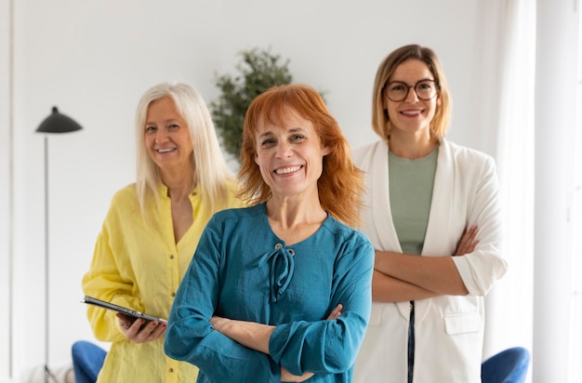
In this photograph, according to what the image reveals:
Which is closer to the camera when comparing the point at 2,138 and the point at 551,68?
the point at 551,68

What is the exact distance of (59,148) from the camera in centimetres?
545

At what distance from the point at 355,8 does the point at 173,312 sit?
4229 mm

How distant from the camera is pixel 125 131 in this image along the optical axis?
568 centimetres

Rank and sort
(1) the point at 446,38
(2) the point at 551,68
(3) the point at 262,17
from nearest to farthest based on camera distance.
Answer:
(2) the point at 551,68 → (1) the point at 446,38 → (3) the point at 262,17

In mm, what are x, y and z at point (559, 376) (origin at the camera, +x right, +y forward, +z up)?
(1311, 3648, -906)

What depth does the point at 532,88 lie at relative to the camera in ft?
12.6

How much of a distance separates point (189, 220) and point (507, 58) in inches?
94.3

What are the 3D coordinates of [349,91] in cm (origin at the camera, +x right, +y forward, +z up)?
(43, 548, 73)

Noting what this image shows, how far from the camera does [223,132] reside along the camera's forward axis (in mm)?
5430

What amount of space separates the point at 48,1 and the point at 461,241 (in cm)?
407

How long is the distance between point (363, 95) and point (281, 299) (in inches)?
157

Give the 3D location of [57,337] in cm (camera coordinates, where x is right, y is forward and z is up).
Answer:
(-170, 544, -107)

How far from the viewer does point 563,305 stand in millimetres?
3637

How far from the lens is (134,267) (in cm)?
230

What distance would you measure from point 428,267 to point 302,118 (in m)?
0.88

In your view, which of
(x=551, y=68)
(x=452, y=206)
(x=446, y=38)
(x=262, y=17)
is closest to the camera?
(x=452, y=206)

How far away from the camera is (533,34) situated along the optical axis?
387 cm

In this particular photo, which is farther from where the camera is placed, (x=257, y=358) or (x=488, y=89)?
(x=488, y=89)

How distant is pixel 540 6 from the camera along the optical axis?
3838mm

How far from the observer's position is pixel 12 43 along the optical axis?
516 cm

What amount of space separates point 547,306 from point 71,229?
3.39m
